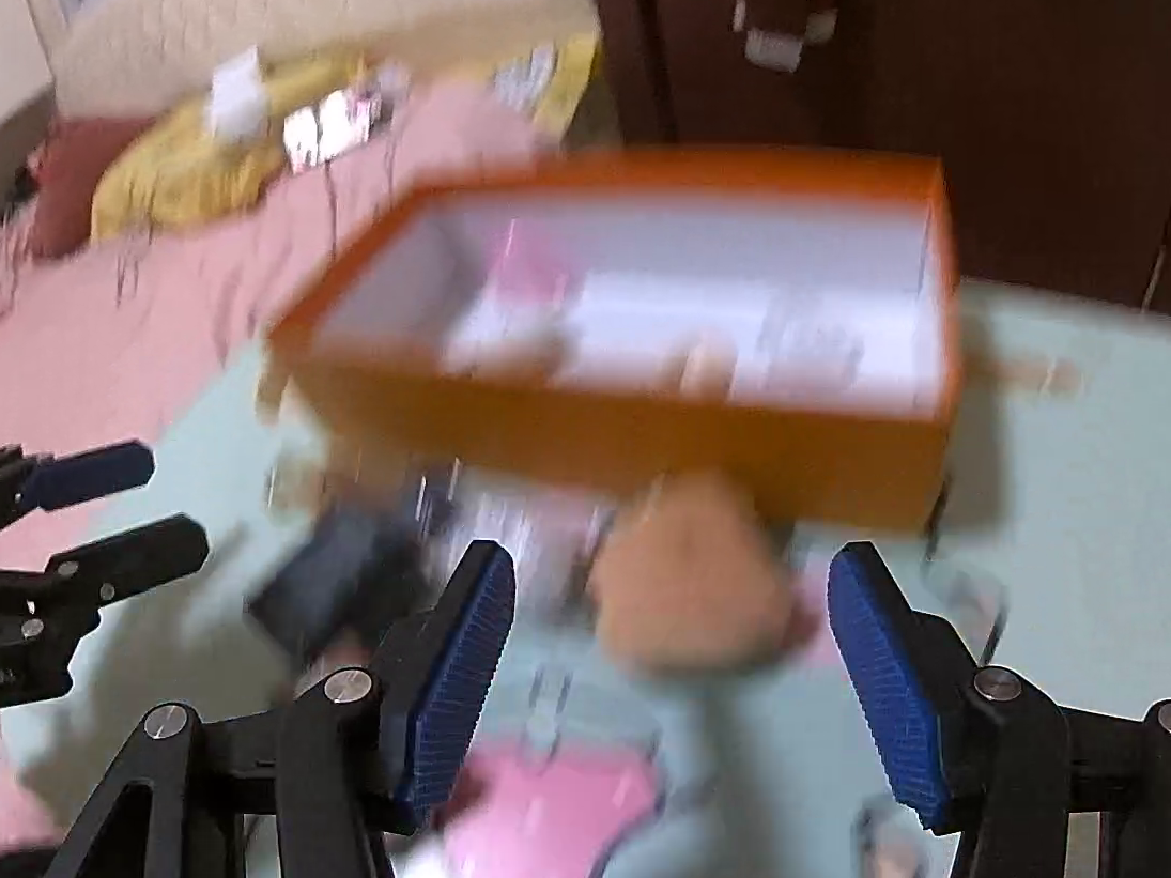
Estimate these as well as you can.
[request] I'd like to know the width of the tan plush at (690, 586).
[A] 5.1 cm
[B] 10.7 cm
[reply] A
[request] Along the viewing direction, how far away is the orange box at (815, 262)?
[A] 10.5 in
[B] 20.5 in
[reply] A
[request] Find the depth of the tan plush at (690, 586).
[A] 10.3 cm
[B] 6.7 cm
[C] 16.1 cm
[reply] C
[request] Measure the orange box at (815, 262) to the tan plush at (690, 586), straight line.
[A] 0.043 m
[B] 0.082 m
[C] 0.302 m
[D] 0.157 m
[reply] D
